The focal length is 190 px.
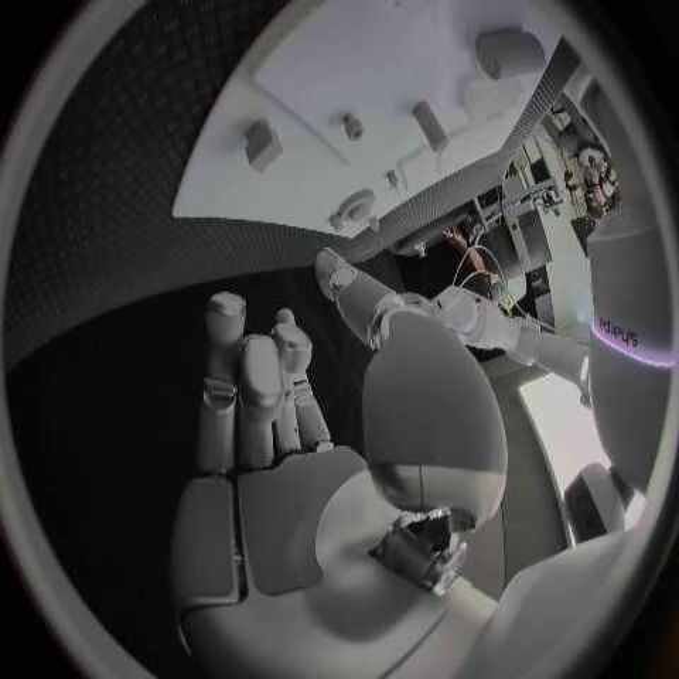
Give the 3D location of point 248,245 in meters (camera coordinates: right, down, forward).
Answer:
(-0.126, -0.110, 0.251)

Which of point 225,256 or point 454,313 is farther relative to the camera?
point 454,313

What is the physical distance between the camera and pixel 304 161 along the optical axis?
15.2 centimetres

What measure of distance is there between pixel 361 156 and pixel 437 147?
0.250ft

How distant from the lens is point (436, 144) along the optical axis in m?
0.116

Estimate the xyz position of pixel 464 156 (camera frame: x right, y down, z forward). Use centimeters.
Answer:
(23.0, -25.9, 23.0)

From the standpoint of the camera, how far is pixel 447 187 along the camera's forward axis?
14.52 inches

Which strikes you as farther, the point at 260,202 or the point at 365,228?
the point at 365,228

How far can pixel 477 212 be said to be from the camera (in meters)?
0.967

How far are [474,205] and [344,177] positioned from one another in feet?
4.326

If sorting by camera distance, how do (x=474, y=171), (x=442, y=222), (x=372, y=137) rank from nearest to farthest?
(x=372, y=137), (x=474, y=171), (x=442, y=222)

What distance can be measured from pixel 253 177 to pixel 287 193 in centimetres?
5.4

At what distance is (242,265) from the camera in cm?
29.7

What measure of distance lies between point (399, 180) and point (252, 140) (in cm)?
25.3

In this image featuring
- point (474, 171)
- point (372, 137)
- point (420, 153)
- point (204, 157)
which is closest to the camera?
point (204, 157)

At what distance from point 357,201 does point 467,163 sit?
0.256m

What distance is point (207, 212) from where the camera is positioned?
0.142m

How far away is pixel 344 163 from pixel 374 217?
21.3cm

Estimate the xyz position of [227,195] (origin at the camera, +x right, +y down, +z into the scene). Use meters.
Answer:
(-0.098, -0.105, 0.140)

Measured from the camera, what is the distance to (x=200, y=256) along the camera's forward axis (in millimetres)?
201

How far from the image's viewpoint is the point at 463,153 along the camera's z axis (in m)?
0.220

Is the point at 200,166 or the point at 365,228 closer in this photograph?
the point at 200,166

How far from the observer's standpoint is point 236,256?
0.261m
